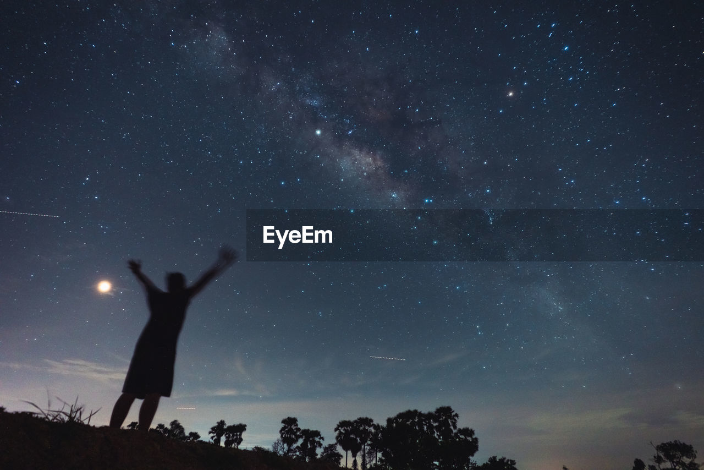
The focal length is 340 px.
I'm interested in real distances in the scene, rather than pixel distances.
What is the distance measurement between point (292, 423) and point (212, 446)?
52502 millimetres

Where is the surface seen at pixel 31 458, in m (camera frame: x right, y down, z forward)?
(-2.78, 1.94, 2.96)

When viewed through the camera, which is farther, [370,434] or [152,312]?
[370,434]

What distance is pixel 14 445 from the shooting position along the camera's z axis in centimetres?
298

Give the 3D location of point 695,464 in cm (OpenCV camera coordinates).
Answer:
(6014, 4020, 5956)

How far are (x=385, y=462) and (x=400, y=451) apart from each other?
13.3 ft

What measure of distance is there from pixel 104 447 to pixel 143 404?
0.50 m

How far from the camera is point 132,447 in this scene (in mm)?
3756

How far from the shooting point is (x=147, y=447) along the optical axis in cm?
393

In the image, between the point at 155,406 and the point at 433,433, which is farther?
the point at 433,433

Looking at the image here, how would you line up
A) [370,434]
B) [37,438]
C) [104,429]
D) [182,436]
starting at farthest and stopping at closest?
[370,434] → [182,436] → [104,429] → [37,438]

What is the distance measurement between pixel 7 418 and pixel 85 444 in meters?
0.74

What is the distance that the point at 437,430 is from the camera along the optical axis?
143ft

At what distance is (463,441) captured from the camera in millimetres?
41375

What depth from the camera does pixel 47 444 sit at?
3.18m

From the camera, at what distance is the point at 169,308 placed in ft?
13.6

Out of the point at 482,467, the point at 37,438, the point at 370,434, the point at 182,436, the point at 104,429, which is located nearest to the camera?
the point at 37,438

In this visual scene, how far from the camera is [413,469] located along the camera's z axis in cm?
808

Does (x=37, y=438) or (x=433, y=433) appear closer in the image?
(x=37, y=438)

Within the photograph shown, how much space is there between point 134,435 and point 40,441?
1.02 m

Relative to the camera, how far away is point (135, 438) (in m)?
3.96

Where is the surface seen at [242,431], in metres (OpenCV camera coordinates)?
(-18.12, 32.38, 56.19)

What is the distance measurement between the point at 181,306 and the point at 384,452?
157ft
